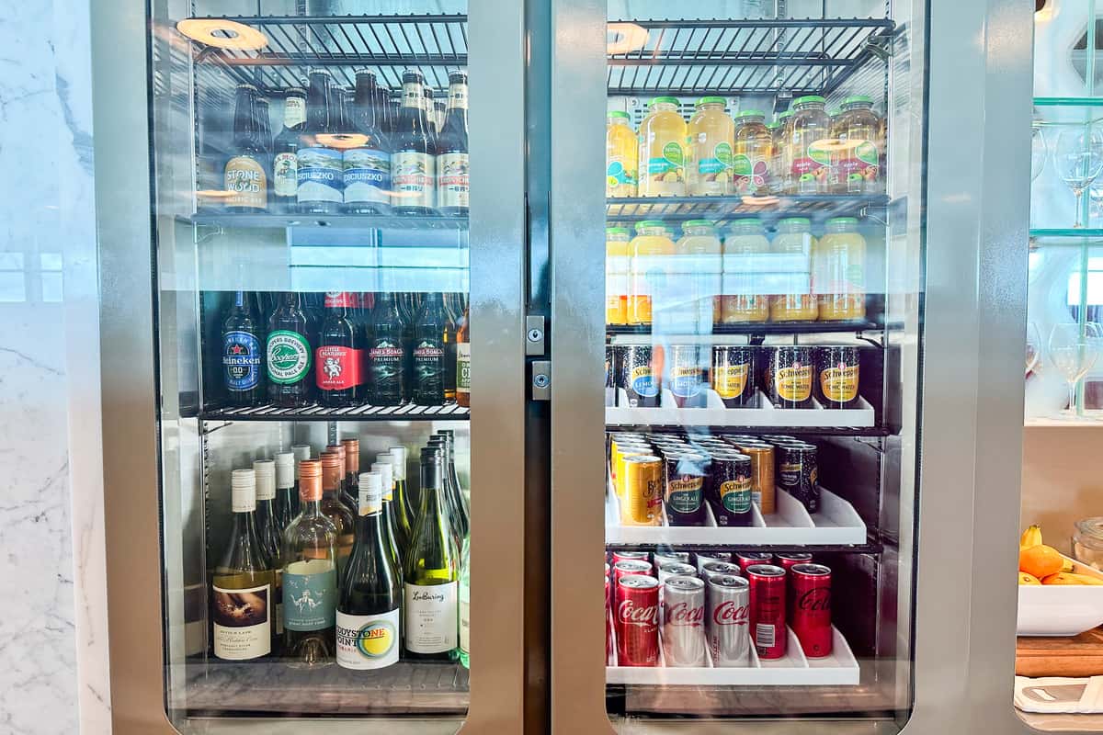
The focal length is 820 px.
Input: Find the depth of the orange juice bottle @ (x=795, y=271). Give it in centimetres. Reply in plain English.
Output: 122 centimeters, roughly.
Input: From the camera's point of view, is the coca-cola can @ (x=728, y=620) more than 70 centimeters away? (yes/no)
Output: yes
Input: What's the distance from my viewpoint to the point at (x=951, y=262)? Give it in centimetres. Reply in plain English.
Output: Approximately 107 centimeters.
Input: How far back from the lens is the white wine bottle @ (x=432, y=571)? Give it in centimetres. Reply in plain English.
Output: Approximately 137 centimeters.
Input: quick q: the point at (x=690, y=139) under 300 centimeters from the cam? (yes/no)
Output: yes
